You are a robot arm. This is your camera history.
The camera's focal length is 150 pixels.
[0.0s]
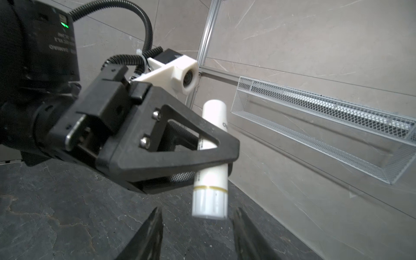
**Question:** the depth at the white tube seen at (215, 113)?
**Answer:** 130 mm

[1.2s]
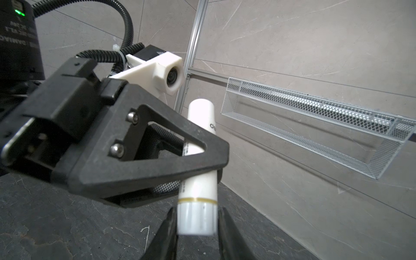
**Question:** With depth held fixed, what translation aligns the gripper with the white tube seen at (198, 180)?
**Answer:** right: 1 mm / up: 23 mm

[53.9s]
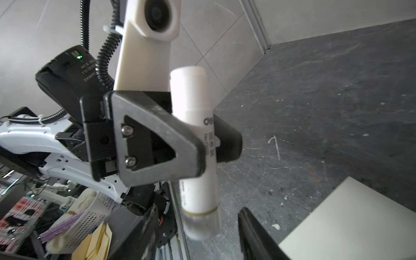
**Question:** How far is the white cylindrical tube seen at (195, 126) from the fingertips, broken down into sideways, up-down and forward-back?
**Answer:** left: 1 mm / up: 54 mm / forward: 9 mm

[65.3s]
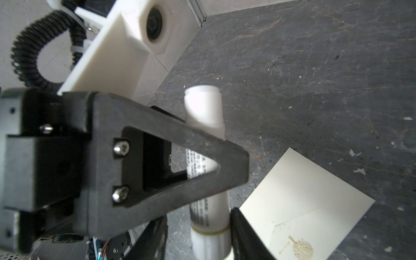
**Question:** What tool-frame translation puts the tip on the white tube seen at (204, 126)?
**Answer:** right: 4 mm / up: 52 mm / forward: 13 mm

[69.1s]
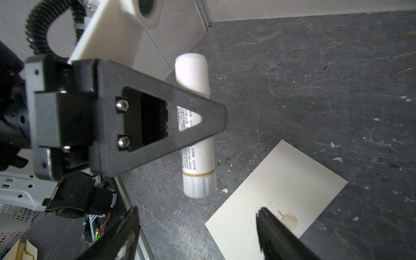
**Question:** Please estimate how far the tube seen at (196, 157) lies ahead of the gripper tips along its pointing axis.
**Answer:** 19 mm

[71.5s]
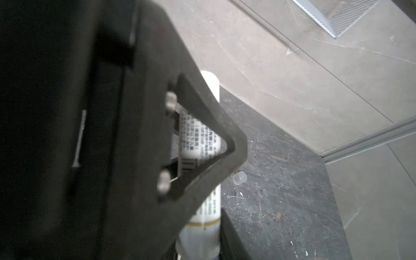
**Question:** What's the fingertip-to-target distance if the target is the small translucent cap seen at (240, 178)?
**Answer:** 285 mm

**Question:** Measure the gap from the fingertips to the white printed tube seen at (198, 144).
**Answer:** 47 mm

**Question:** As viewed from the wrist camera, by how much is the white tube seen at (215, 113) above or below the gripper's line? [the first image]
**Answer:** up: 42 mm

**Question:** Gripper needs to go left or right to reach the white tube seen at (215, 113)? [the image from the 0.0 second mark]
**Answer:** right

